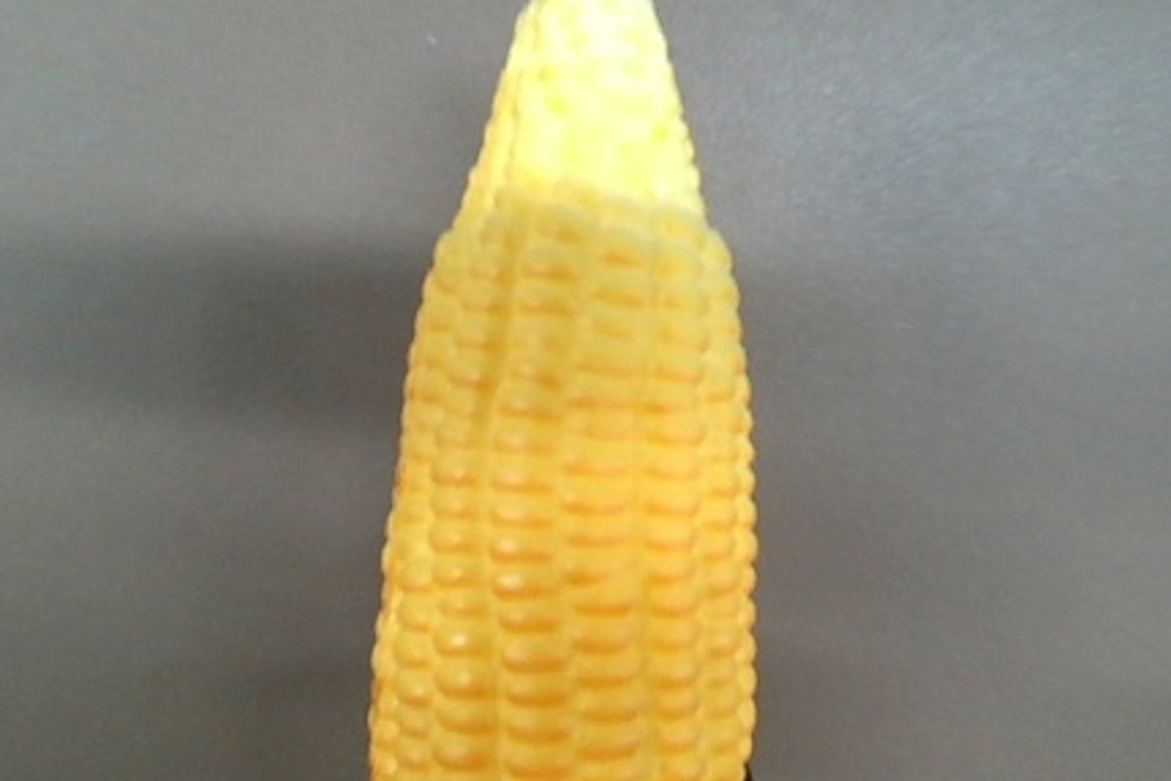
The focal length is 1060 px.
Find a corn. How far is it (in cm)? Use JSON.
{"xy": [562, 662], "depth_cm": 11.5}
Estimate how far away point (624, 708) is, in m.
0.117
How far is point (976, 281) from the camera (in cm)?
19.1
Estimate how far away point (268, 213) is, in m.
0.194
